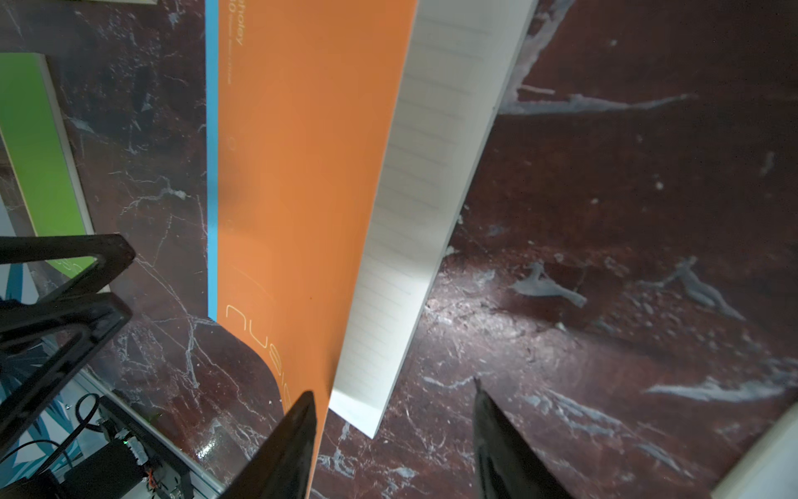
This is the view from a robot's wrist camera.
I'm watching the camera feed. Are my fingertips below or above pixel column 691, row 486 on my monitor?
Above
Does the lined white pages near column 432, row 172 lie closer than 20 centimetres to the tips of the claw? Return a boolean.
True
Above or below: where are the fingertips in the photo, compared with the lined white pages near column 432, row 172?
Below
